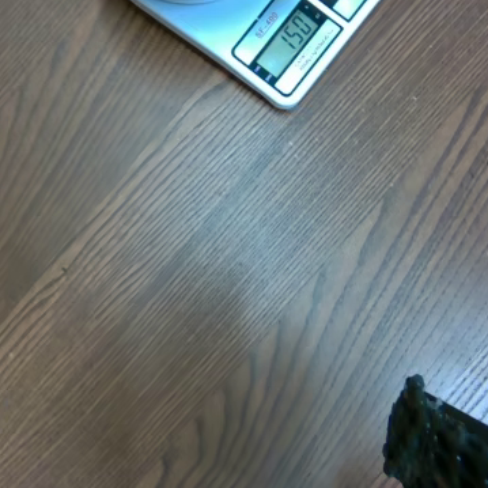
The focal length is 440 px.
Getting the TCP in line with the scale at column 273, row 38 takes 6.8 cm right and 6.6 cm up.
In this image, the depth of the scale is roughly 32.9 cm.
